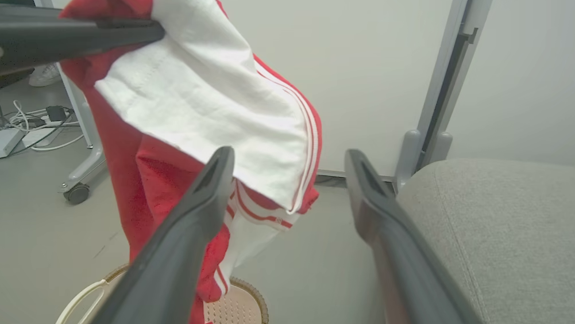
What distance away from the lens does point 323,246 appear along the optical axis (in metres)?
0.725

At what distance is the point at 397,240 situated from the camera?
6.8 centimetres

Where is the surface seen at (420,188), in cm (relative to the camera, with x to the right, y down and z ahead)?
(20.7, 4.1, 43.6)

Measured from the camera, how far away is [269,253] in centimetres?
70.5

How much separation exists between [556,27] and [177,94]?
2.504 ft

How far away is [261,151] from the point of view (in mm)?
147

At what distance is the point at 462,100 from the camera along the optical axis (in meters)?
0.659

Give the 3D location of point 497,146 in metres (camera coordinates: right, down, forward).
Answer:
(0.548, -0.040, 0.712)

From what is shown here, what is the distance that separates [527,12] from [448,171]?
1.339ft

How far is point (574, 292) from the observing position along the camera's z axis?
0.245 meters

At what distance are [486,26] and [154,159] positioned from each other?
2.291 feet

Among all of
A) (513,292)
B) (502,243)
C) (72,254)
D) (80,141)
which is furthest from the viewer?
(80,141)

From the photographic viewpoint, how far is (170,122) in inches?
5.28

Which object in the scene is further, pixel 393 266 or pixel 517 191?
pixel 517 191

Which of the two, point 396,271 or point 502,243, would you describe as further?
point 502,243

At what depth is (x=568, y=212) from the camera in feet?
1.053

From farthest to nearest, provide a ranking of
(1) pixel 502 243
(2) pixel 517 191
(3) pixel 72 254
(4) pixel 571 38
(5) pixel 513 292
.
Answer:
(3) pixel 72 254 > (4) pixel 571 38 > (2) pixel 517 191 > (1) pixel 502 243 > (5) pixel 513 292

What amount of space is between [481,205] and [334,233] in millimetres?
445

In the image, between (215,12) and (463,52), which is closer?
(215,12)

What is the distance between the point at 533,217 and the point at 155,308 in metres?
0.412

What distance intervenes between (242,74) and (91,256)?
765mm

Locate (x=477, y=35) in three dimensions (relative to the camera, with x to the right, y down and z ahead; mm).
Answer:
(408, -271, 567)

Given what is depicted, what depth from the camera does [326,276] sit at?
0.661 m
